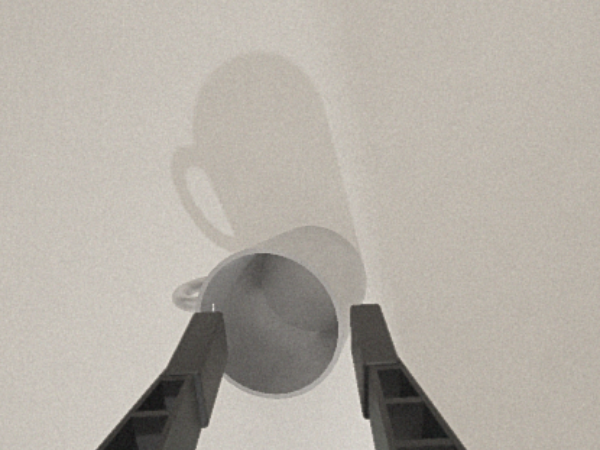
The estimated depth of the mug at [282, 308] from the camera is 34.2 cm.
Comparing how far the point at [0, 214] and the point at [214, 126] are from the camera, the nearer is the point at [214, 126].
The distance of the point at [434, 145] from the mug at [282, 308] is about 17.1 cm.
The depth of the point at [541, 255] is 28.9 cm.
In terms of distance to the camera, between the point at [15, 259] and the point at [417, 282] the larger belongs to the point at [15, 259].
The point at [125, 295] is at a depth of 38.5 cm.
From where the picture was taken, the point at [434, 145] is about 30.1 cm away.
